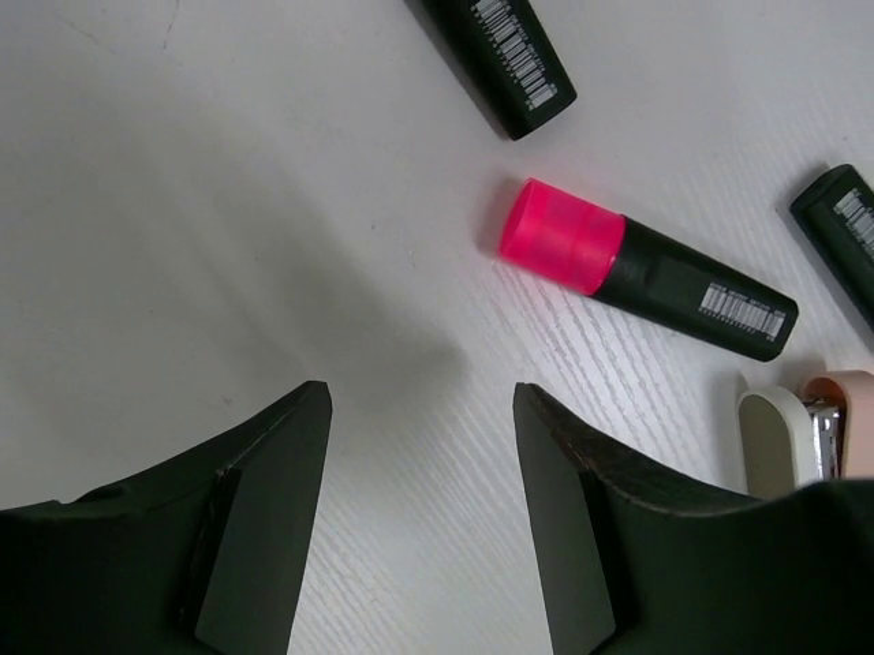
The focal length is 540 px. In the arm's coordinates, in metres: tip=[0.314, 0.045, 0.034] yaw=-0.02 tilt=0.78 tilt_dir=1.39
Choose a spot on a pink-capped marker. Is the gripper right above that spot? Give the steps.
Pink-capped marker: pixel (635, 266)
Going straight down, the gripper lands at: (411, 375)
Gap right in the image ≈ 0.067 m
Gap up in the image ≈ 0.035 m
Image right, in the arm's axes = (cos(yaw), sin(yaw)) = (cos(-0.02), sin(-0.02)) = (1.000, -0.020)
Image up, in the arm's axes = (-sin(yaw), cos(yaw)) = (0.020, 1.000)
Move = gap right × image right + gap up × image up = 0.067 × (1.000, -0.020) + 0.035 × (0.020, 1.000) = (0.068, 0.034) m
Target = tip + move = (0.314, 0.045) + (0.068, 0.034) = (0.382, 0.079) m
Length of the move = √(0.068² + 0.034²) = 0.076 m
Lined up (within 0.02 m)? 0.076 ≥ 0.02, so no
